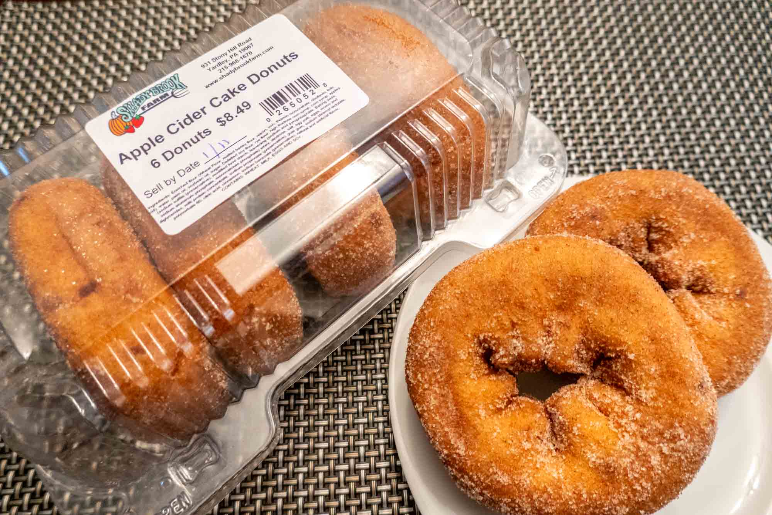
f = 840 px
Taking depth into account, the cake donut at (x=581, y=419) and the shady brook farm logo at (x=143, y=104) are eighteen centimetres apart.
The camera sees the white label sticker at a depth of twenty-eight centimetres.
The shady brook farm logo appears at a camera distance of twenty-nine centimetres.
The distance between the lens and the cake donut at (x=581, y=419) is twenty-six centimetres.
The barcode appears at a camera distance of twenty-nine centimetres.
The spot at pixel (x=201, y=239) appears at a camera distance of twenty-seven centimetres.
